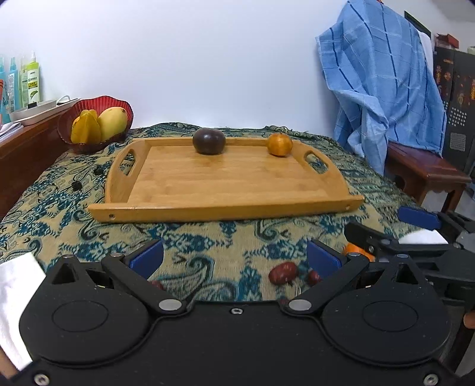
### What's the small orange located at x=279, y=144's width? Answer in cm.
5.2

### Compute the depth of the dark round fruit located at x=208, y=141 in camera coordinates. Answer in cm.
41.1

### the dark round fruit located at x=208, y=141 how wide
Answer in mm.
65

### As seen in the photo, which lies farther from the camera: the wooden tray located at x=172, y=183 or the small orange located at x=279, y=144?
small orange

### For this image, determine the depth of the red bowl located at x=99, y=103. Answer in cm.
54.9

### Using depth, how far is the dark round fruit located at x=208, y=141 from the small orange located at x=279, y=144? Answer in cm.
13.8

